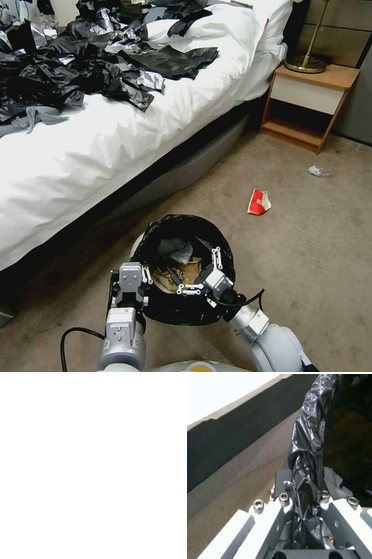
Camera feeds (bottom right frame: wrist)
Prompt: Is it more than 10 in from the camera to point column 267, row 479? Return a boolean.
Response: true

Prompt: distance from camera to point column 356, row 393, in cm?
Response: 15.5 cm

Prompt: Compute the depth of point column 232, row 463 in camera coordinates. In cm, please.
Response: 50.2 cm

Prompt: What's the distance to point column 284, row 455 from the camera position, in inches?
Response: 25.3 in

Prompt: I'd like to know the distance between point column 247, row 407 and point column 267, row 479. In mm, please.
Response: 290 mm

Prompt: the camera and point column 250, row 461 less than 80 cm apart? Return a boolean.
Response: true

